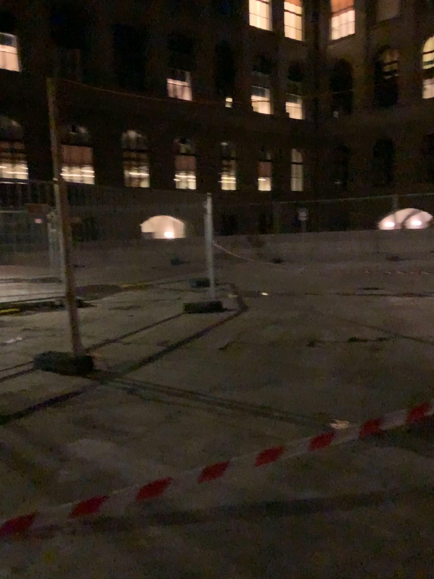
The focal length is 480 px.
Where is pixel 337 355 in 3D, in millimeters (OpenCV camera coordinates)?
(1240, 739, 4945)

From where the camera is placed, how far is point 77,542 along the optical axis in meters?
2.23

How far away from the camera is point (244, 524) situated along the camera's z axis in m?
2.29

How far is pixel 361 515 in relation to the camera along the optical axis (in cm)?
232

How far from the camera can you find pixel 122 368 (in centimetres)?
490

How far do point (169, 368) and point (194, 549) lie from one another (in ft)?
9.16

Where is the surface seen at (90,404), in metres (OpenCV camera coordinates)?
(-1.03, 1.00, 3.96)

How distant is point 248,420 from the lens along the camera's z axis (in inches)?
140

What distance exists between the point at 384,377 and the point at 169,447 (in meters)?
2.13

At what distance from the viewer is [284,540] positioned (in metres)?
2.16

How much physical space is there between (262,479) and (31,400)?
2.28m

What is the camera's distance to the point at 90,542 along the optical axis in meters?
2.23

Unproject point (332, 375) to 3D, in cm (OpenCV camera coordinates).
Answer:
(105, 84, 437)

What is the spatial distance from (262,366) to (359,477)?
214 centimetres

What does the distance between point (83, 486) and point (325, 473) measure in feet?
4.52

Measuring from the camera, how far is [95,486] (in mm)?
2719

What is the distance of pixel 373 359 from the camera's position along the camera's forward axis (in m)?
4.74
